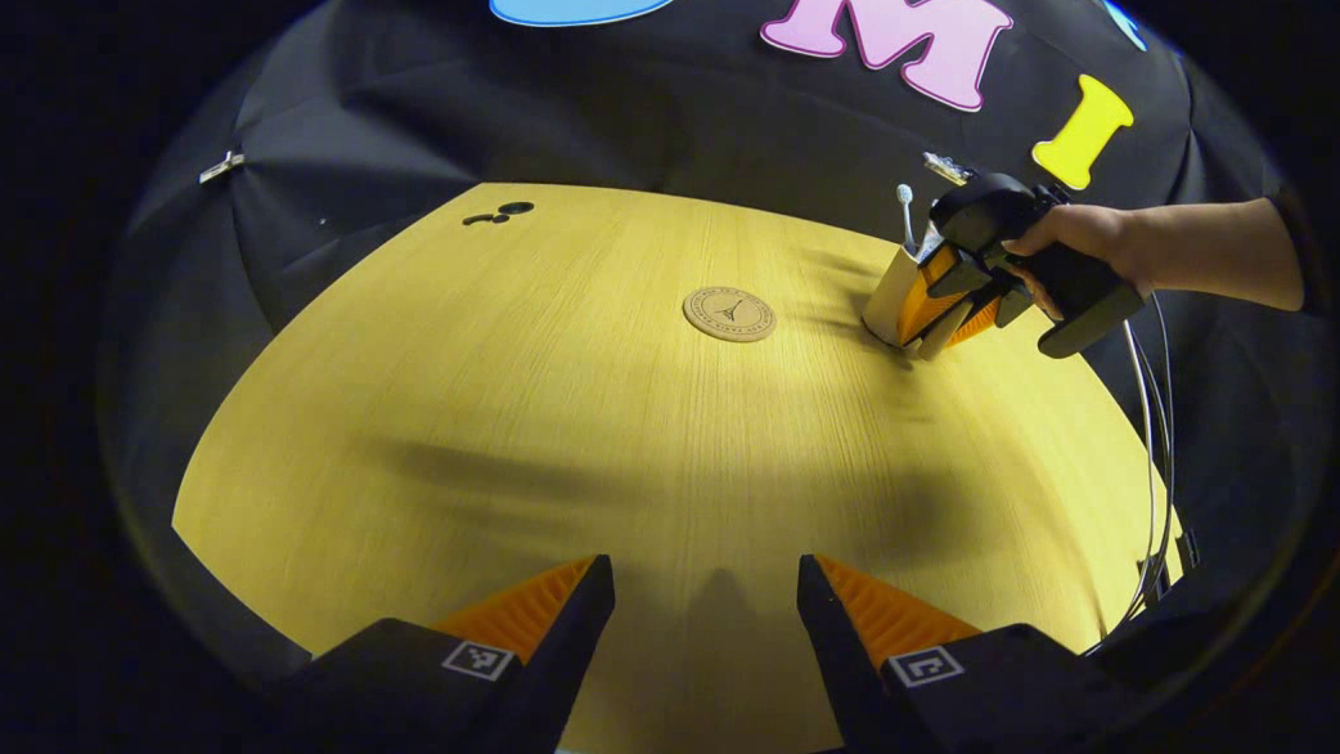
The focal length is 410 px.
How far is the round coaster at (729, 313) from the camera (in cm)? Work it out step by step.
Physical size ≈ 9.0 cm
Edges: (683, 303), (774, 325)
Size in the image = √((774 − 683)² + (325 − 303)²) = 94 px
Depth = focal length × physical size / size in the image = 410 × 9.0 / 94 = 39.3 cm
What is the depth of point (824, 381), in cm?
34.0
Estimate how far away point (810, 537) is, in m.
0.227
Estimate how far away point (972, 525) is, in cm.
24.5
